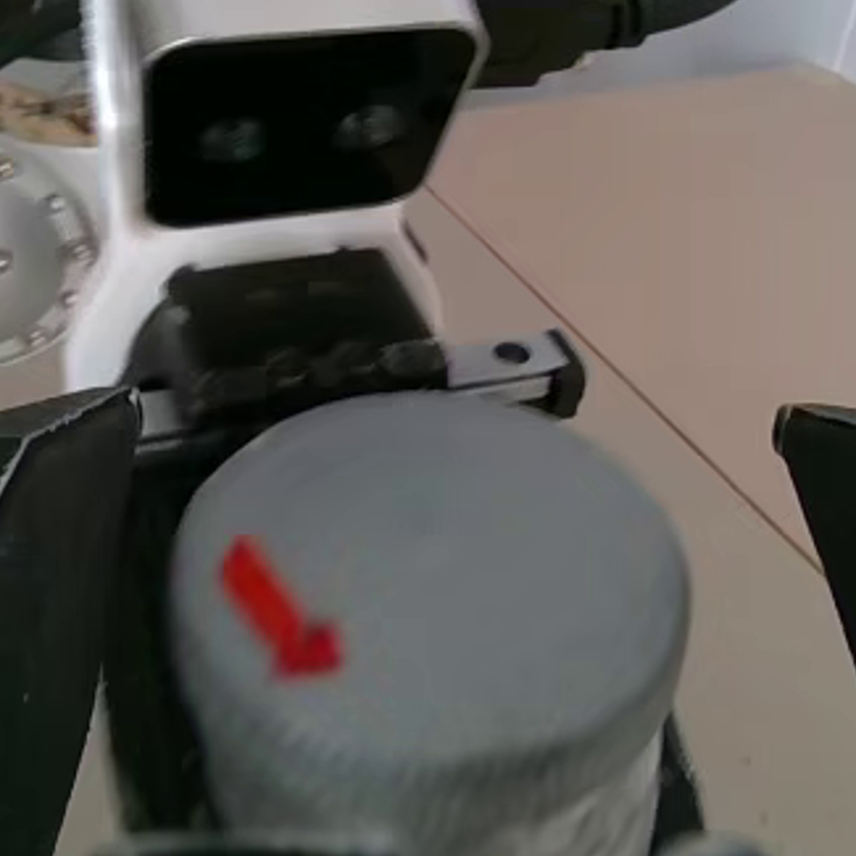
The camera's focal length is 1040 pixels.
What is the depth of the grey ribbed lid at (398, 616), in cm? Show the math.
True size ≈ 4.6 cm
Edges: (172, 616), (686, 616)
Apparent size = 686 − 172 = 514 px
Distance = focal length × true size / apparent size = 1040 × 4.6 / 514 = 9.3 cm
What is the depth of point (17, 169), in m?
0.209
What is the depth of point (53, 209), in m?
0.213
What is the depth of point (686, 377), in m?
0.479
